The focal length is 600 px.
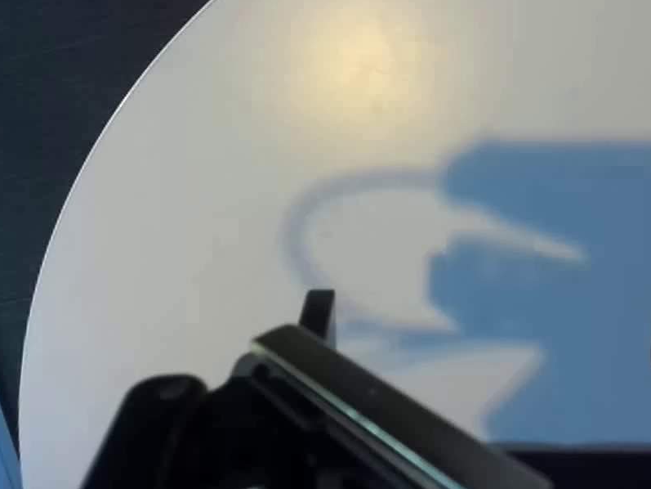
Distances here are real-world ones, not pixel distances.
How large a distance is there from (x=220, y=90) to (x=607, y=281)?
0.932ft

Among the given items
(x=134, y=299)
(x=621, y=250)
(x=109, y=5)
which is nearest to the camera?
(x=621, y=250)

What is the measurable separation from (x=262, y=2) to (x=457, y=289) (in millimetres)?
225

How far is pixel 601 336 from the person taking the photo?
1.269 ft

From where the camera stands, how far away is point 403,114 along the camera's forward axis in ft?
1.24

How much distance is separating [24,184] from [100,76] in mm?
336

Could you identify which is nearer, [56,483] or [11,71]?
[56,483]

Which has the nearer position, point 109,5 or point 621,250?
point 621,250

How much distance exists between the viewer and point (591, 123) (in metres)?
0.35

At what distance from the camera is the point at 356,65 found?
378 mm

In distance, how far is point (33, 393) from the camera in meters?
0.50

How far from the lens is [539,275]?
38.5cm

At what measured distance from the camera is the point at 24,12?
1.42 meters

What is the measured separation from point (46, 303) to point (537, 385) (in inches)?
14.41

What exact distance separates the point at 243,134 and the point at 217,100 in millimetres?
28

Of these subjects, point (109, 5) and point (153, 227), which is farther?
point (109, 5)

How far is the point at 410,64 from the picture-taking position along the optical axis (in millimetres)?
369

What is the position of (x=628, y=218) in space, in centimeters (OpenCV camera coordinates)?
(19.2, -1.6, 36.3)

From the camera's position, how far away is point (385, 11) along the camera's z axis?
36.5cm

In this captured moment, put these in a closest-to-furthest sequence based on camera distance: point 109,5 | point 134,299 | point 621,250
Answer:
point 621,250 < point 134,299 < point 109,5

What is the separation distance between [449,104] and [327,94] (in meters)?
0.08

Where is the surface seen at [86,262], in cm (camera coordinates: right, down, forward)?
(-17.3, 1.2, 45.8)

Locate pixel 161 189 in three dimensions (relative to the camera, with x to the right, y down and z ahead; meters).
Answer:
(-0.113, -0.039, 0.430)
